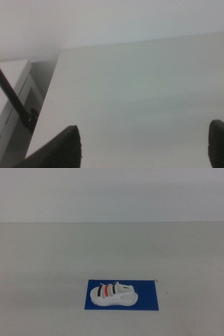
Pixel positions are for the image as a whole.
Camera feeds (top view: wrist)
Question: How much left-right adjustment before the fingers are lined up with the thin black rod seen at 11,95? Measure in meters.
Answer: 0.280m to the left, roughly.

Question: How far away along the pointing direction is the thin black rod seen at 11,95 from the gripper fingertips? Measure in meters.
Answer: Roughly 0.319m.

